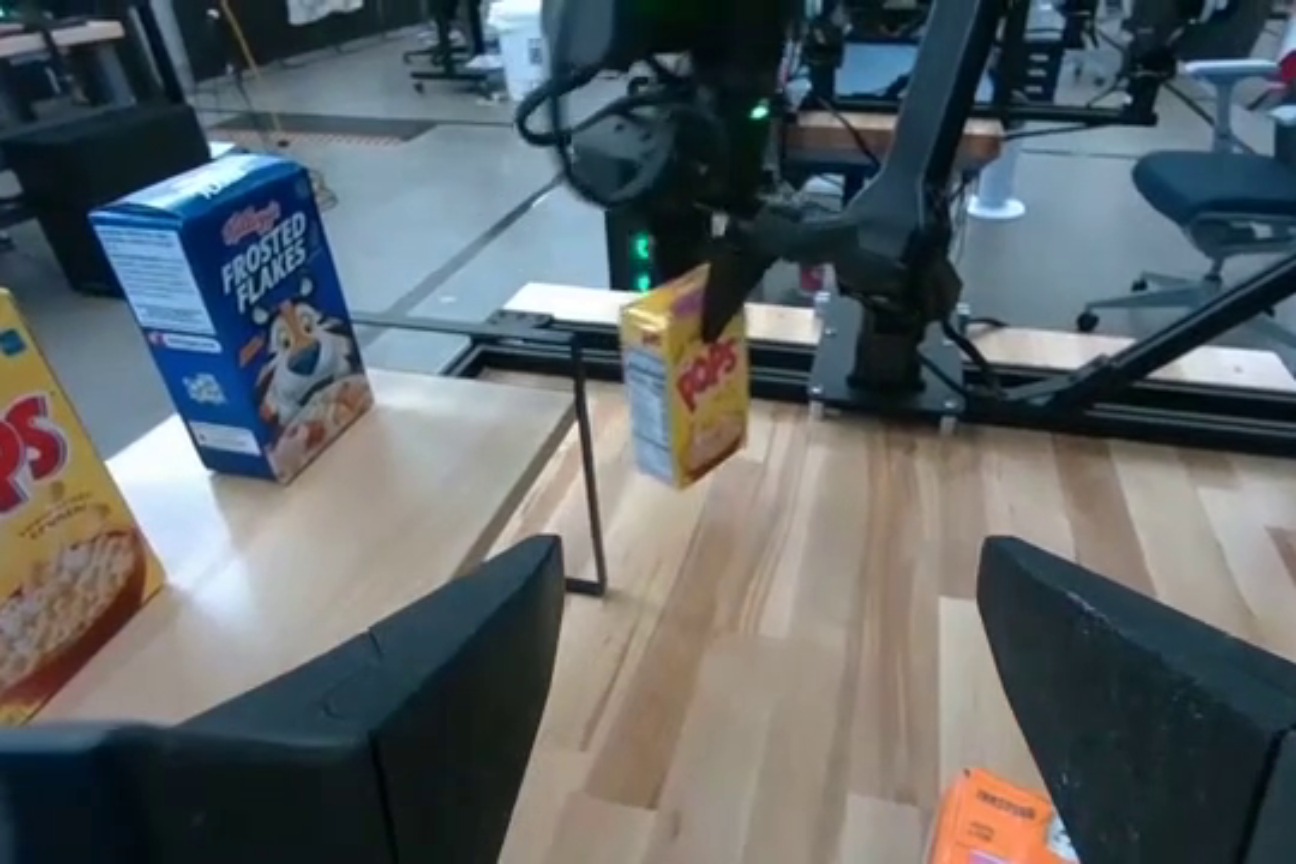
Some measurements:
the yellow box at x=46, y=562 depth (from camera): 25 centimetres
true length of the blue cereal box at x=212, y=238: 13 centimetres
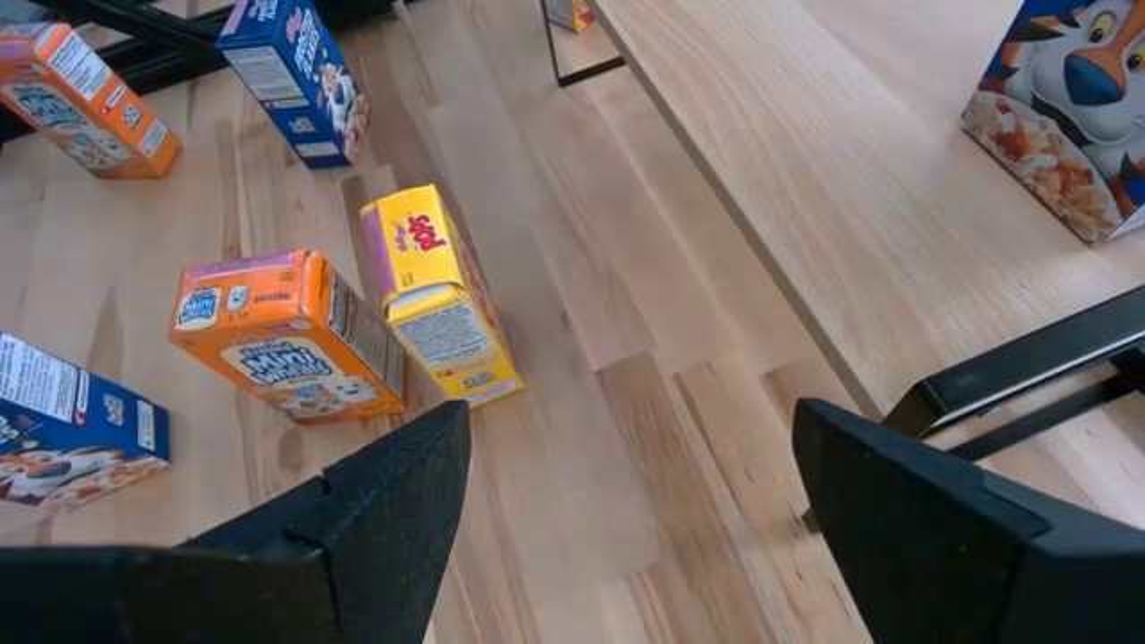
the orange box at x=272, y=321 depth (from camera): 27 centimetres
